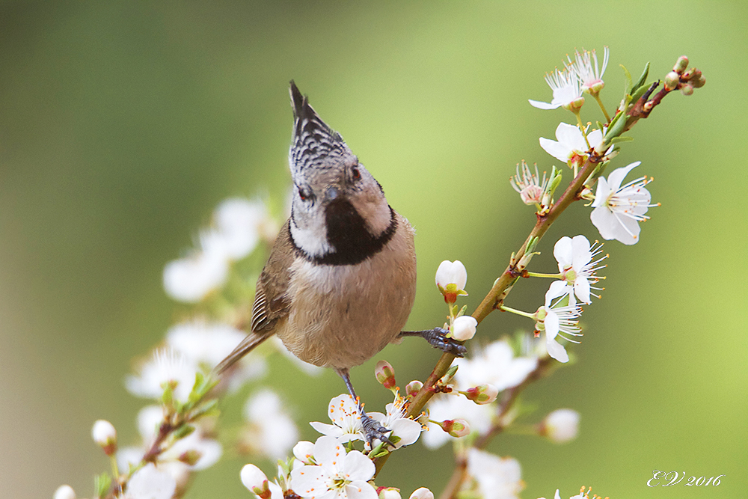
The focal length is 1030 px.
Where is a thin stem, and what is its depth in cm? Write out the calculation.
Position in the image: (500, 289)
Opposite edges: (374, 475), (594, 156)
Size in the image = sqrt((594 - 374)^2 + (475 - 156)^2) = 388 px
Real size: about 8.6 cm
Distance from the camera = focal length * real size / size in the image = 1030 * 8.6 / 388 = 22.8 cm
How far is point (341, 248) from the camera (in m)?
0.28
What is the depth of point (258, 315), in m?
0.33
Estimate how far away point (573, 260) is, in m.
0.23
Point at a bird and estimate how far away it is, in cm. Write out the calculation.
Position in the image: (336, 262)
Opposite edges: (292, 80), (369, 442)
Size in the image = sqrt((369 - 292)^2 + (442 - 80)^2) = 370 px
Real size: about 10.2 cm
Distance from the camera = focal length * real size / size in the image = 1030 * 10.2 / 370 = 28.4 cm
